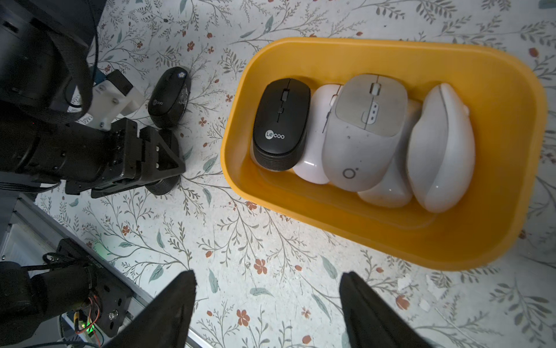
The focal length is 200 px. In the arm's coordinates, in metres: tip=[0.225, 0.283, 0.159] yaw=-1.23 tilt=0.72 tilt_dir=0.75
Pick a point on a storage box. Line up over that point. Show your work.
Storage box: at (456, 239)
Going straight down, the gripper lands at: (311, 239)
Gap right in the image ≈ 0.126 m
Gap up in the image ≈ 0.011 m
Image right, in the arm's axes = (cos(yaw), sin(yaw)) = (cos(-1.23), sin(-1.23)) = (0.334, -0.942)
Image up, in the arm's axes = (-sin(yaw), cos(yaw)) = (0.942, 0.334)
Move = gap right * image right + gap up * image up = 0.126 * (0.334, -0.942) + 0.011 * (0.942, 0.334) = (0.052, -0.115) m
New position = tip + move = (0.225, 0.283) + (0.052, -0.115) = (0.277, 0.168) m
Length of the move = sqrt(0.052^2 + (-0.115)^2) = 0.126 m
Lined up to begin with (within 0.02 m)? 0.126 >= 0.02, so no
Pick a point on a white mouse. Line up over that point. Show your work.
White mouse: at (441, 150)
Going straight down, the gripper lands at: (311, 239)
Gap right in the image ≈ 0.115 m
Gap up in the image ≈ 0.078 m
Image right, in the arm's axes = (cos(yaw), sin(yaw)) = (cos(-1.23), sin(-1.23)) = (0.334, -0.942)
Image up, in the arm's axes = (-sin(yaw), cos(yaw)) = (0.942, 0.334)
Move = gap right * image right + gap up * image up = 0.115 * (0.334, -0.942) + 0.078 * (0.942, 0.334) = (0.112, -0.082) m
New position = tip + move = (0.225, 0.283) + (0.112, -0.082) = (0.337, 0.201) m
Length of the move = sqrt(0.112^2 + (-0.082)^2) = 0.139 m
Lined up to begin with (within 0.02 m)? 0.139 >= 0.02, so no
